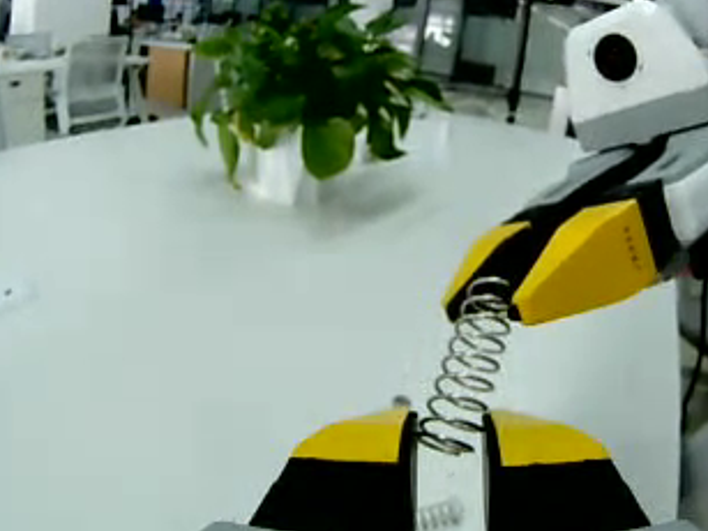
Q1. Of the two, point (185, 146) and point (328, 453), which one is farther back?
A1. point (185, 146)

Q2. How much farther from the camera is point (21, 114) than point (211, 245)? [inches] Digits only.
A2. 63.7

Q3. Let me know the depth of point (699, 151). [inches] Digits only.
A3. 5.6

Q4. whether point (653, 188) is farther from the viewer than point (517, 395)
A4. No.

